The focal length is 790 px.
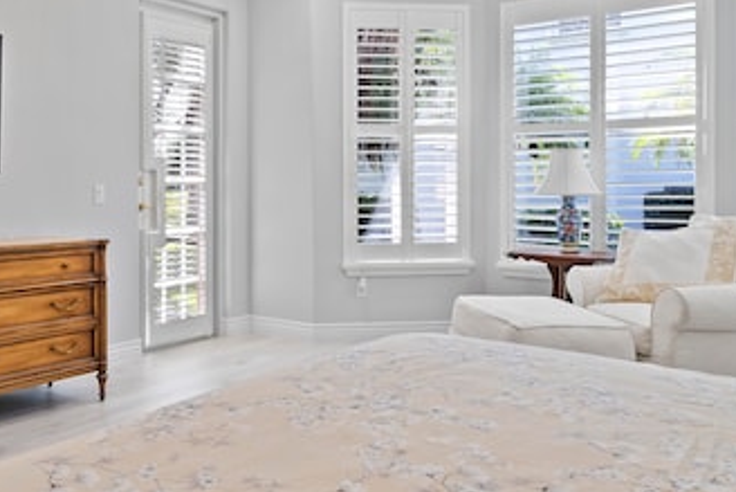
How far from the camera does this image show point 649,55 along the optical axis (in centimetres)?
489

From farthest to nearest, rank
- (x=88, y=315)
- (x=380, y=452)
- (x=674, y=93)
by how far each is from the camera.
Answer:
(x=674, y=93)
(x=88, y=315)
(x=380, y=452)

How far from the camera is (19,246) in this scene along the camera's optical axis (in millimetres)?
3412

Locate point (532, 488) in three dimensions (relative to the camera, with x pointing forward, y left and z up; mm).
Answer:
(1169, -228, -338)

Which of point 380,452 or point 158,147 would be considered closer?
point 380,452

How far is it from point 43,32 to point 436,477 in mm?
3693

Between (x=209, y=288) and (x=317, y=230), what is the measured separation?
33.4 inches

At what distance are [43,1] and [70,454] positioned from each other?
348cm

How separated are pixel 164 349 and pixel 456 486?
4.08 m

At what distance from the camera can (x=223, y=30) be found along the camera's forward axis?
5310 millimetres

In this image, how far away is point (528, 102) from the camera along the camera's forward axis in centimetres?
531

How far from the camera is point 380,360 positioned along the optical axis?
6.42 ft

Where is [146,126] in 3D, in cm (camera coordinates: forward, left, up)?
(475, 137, 74)

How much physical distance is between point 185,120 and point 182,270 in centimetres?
99

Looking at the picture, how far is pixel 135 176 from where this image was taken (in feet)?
15.2

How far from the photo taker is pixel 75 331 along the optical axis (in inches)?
148

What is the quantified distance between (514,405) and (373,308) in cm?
382

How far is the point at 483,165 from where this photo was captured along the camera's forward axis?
215 inches

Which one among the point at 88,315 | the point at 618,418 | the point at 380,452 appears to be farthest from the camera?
the point at 88,315

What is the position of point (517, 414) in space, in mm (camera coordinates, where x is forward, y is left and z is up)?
(1538, -274, -311)

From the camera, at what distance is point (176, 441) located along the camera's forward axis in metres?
1.31

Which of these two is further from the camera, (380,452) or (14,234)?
(14,234)

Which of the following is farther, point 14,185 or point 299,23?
point 299,23
